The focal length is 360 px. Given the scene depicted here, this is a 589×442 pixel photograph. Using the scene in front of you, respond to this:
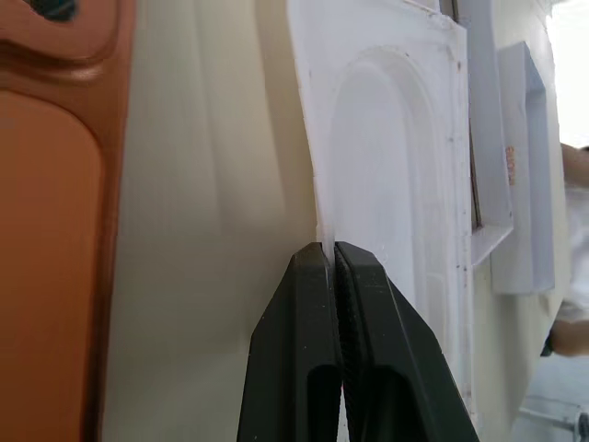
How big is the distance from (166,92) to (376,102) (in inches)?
2.98

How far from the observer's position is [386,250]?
13.1 cm

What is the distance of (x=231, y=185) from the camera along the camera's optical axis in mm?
89

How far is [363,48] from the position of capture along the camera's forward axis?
115 millimetres

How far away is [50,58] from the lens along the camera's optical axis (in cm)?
5.3

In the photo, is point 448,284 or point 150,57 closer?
point 150,57

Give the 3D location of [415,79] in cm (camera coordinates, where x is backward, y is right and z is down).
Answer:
(-13.6, 4.6, -5.5)

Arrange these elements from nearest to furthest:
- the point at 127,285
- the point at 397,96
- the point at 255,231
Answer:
the point at 127,285
the point at 255,231
the point at 397,96

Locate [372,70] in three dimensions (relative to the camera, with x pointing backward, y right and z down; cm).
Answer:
(-12.2, 2.7, -5.2)

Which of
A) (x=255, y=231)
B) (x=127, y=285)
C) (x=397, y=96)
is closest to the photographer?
(x=127, y=285)

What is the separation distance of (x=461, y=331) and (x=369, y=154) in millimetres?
92

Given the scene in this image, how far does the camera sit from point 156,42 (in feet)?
0.250

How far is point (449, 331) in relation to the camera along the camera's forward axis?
0.154 m

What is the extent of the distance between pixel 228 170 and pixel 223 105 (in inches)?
0.63

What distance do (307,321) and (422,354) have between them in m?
0.020

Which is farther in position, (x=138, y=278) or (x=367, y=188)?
(x=367, y=188)

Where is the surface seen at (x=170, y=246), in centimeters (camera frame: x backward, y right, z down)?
(-7.6, -2.5, 0.5)

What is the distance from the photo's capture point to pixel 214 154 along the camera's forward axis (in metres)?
0.086

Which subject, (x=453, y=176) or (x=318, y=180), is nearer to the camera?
(x=318, y=180)

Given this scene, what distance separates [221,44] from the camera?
88 mm

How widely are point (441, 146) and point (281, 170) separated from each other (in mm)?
77

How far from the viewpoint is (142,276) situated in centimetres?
7.1
